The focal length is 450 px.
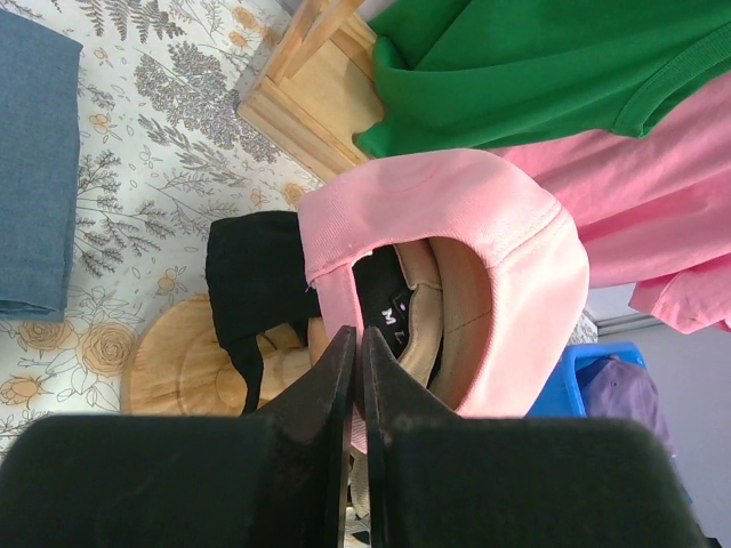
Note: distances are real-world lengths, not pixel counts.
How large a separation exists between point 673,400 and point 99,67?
1049mm

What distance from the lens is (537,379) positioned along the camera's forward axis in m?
0.19

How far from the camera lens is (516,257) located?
17.7 cm

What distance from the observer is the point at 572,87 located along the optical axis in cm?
41.1

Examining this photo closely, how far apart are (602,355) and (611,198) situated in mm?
250

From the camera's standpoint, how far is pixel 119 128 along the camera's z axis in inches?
14.29

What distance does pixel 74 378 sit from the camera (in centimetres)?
29.3

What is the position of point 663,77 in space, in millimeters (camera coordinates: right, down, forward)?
(247, -170, 367)

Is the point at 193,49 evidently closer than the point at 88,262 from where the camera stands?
No

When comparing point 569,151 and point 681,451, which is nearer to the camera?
point 569,151

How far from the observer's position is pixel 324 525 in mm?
69

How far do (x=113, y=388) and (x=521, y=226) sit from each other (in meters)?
0.29

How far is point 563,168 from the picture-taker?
20.46 inches

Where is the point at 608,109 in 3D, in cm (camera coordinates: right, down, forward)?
(22.2, -15.9, 40.7)

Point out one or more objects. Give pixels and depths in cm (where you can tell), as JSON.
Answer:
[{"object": "pink hat", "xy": [457, 206], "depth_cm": 18.4}, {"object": "black hat", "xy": [257, 274]}, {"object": "round wooden stand", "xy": [183, 365], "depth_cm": 32.3}]

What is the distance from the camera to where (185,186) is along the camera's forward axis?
1.280 feet

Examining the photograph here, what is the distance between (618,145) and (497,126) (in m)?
0.14

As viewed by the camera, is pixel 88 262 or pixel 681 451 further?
pixel 681 451
